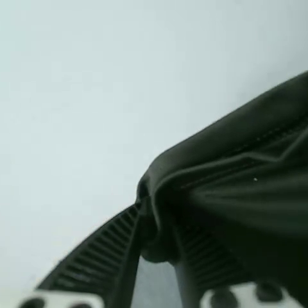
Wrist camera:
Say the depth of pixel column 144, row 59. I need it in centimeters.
31.2
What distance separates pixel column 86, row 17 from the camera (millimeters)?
311
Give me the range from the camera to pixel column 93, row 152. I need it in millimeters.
343
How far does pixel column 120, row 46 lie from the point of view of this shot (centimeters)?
31.2
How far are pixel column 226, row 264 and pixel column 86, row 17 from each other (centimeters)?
29.9
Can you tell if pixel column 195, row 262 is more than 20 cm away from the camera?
no
